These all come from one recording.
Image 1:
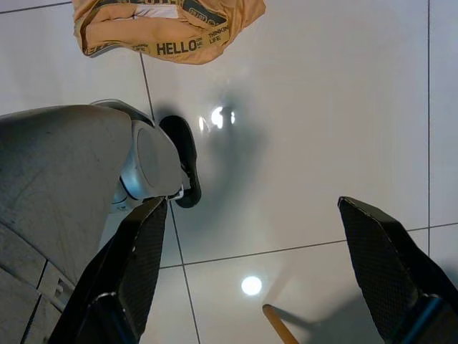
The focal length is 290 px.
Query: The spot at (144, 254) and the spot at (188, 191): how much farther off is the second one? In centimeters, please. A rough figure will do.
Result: 52 cm
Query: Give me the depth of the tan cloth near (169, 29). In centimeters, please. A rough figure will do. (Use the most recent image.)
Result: 55 cm
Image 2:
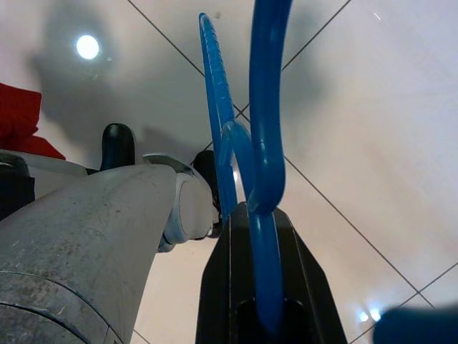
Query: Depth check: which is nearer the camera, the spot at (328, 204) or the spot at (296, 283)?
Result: the spot at (296, 283)
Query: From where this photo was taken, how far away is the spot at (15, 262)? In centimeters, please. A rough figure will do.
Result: 11 cm
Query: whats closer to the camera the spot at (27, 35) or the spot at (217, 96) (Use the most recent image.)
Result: the spot at (217, 96)
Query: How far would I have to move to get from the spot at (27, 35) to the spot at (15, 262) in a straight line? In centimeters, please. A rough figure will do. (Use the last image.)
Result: 67 cm
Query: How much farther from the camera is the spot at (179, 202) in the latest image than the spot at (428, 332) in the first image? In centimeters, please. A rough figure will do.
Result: 22 cm
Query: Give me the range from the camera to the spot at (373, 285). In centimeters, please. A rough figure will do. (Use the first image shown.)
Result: 9 cm
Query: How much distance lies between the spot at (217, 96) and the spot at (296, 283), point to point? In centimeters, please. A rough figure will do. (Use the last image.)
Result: 10 cm
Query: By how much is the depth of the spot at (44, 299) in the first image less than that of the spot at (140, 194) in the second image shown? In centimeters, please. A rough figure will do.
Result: 11 cm
